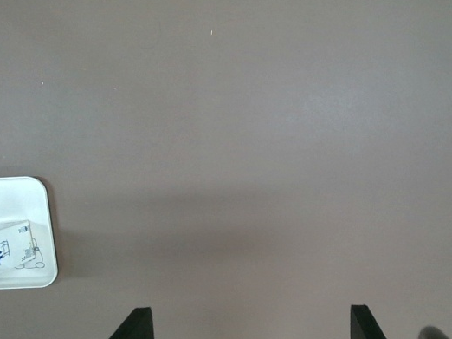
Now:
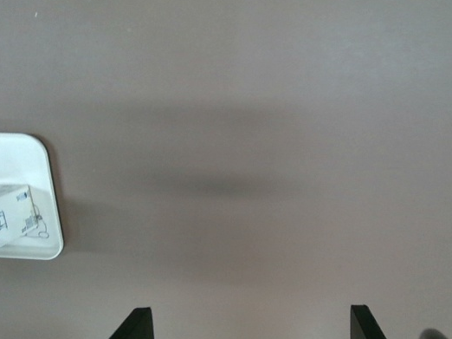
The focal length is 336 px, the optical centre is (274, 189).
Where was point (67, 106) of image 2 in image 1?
[65, 151]
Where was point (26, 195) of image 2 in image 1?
[26, 229]
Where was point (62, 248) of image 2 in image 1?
[56, 276]
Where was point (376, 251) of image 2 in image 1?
[328, 251]
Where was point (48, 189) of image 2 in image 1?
[46, 223]
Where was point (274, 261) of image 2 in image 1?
[244, 268]
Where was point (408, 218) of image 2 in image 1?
[350, 218]
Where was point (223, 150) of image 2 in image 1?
[194, 176]
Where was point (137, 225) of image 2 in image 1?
[123, 248]
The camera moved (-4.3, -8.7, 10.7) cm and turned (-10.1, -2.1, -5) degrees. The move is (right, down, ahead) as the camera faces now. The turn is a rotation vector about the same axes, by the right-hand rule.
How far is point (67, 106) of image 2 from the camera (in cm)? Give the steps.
In image 1: (65, 151)
Lens distortion: small
Without the rotation = (65, 151) rotated by (10.1, 2.1, 5) degrees = (80, 73)
Parallax in y = 73 - 106 = -33 px
Pixels from centre = 73 - 189 = -116 px
Depth = (focal length × move down - pixels from centre × move ahead) / parallax = (336 × (-8.7) - (-116) × 10.7) / (-33) = (-2923.2 - (-1241.2)) / (-33) = -1682 / (-33) = 51.0 cm
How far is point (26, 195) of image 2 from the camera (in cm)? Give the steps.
In image 1: (26, 229)
Lens distortion: small
Without the rotation = (26, 229) rotated by (10.1, 2.1, 5) degrees = (45, 149)
Parallax in y = 149 - 195 = -46 px
Pixels from centre = 149 - 189 = -40 px
Depth = (focal length × move down - pixels from centre × move ahead) / parallax = (336 × (-8.7) - (-40) × 10.7) / (-46) = (-2923.2 - (-428)) / (-46) = -2495.2 / (-46) = 54.2 cm
